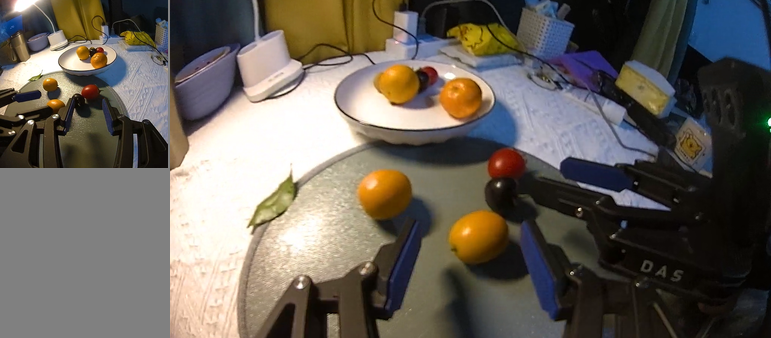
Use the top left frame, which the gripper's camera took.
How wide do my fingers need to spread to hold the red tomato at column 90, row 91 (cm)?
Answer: Something like 3.2 centimetres.
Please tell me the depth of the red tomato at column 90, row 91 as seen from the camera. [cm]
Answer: Looks like 15.5 centimetres.
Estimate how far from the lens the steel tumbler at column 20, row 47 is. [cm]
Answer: 30.9 centimetres, roughly.
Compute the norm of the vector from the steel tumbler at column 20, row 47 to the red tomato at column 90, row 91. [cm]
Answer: Close to 41.1 centimetres.
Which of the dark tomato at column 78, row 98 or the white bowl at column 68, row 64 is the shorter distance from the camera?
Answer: The dark tomato is the nearer one.
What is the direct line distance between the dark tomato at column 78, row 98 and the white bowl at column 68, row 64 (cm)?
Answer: Somewhere around 14.7 centimetres.
